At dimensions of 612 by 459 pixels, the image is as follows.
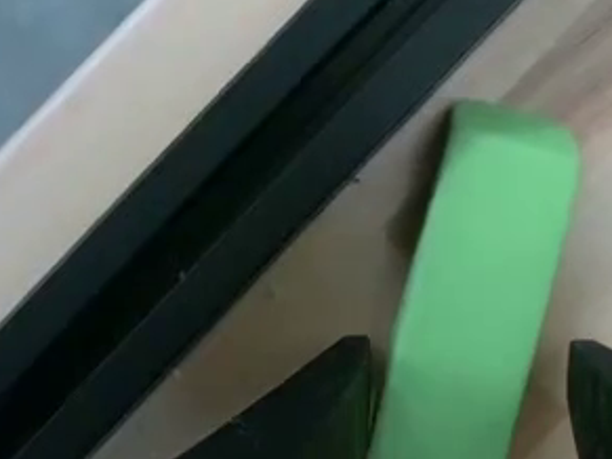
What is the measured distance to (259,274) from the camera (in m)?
0.106

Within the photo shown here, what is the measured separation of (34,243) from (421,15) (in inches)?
2.53

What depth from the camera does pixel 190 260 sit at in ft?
0.337

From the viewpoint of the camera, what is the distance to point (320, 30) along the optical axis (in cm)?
9.7

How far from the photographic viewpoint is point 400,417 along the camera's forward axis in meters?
0.097

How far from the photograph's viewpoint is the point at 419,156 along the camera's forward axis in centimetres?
10.5

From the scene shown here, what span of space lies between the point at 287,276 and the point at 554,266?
40 mm

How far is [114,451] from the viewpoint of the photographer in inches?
4.29

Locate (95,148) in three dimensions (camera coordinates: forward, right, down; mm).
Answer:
(102, -29, -11)

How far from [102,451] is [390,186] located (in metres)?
0.060

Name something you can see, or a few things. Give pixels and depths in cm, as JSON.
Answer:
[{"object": "black frame rail", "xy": [257, 201], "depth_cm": 10.1}]

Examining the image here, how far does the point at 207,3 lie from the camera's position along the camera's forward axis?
0.101m

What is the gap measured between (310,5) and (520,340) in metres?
0.056

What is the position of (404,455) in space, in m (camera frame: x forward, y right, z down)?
(0.097, 0.014, 0.033)

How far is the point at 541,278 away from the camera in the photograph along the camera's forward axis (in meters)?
0.095
